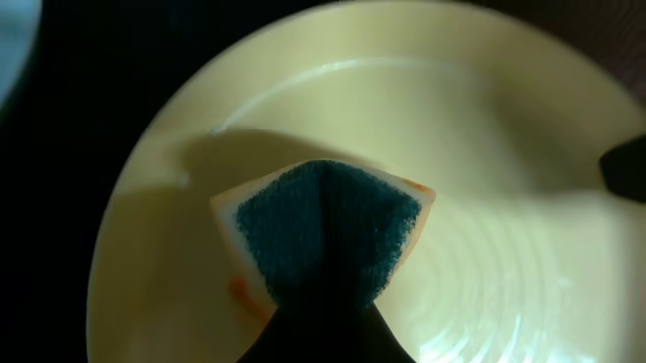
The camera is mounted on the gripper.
(1) Tell me: pixel (x=306, y=179) or pixel (x=589, y=183), which is nearer the camera?
Solution: pixel (x=306, y=179)
